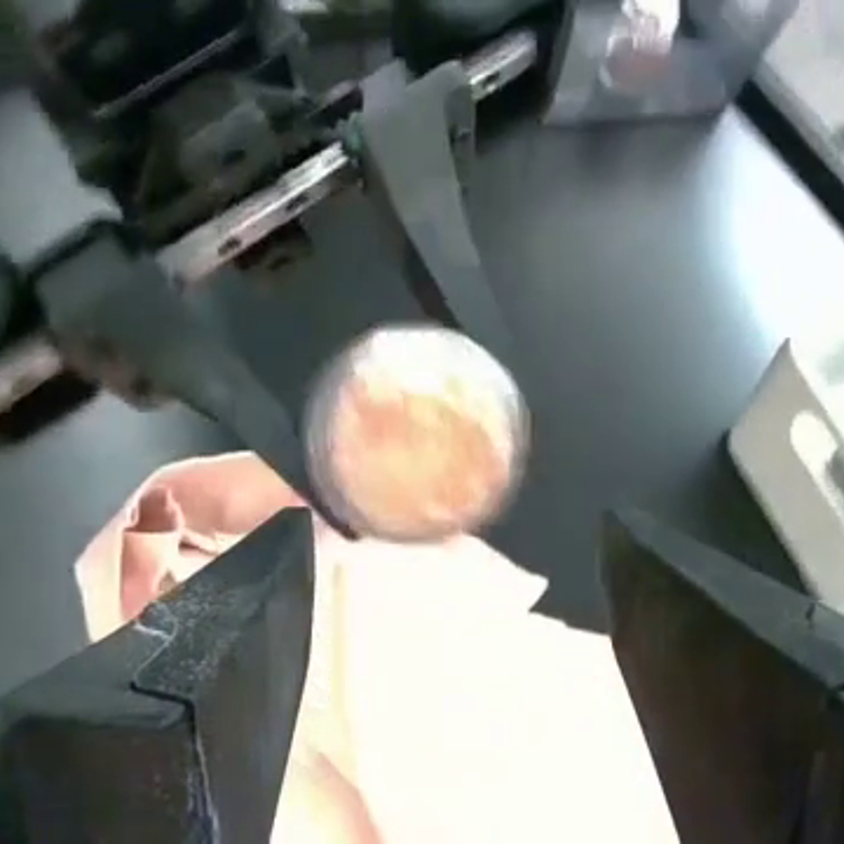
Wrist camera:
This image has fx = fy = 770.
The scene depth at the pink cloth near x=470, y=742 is 298 mm.
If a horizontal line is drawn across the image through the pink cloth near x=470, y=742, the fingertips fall above it.
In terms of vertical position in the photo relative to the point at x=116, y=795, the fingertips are further up.
